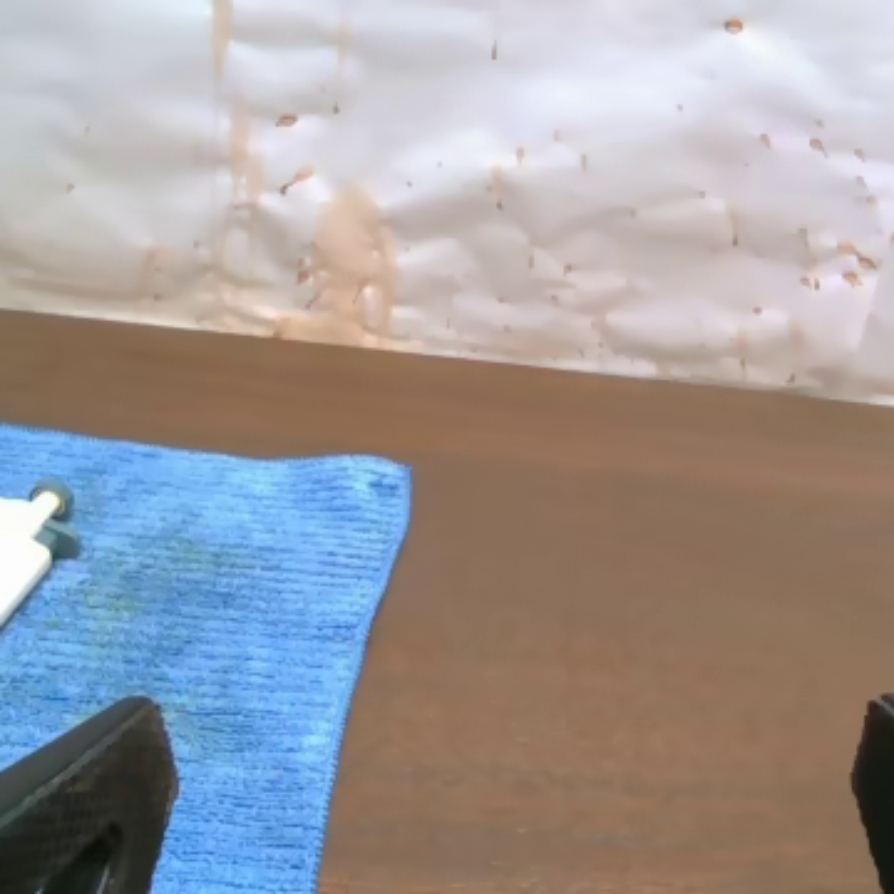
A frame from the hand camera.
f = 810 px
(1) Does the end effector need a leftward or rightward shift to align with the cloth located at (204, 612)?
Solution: left
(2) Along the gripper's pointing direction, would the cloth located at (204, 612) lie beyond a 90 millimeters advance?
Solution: Yes
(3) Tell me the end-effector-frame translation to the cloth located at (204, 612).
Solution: Left 141 millimeters; down 147 millimeters; forward 205 millimeters
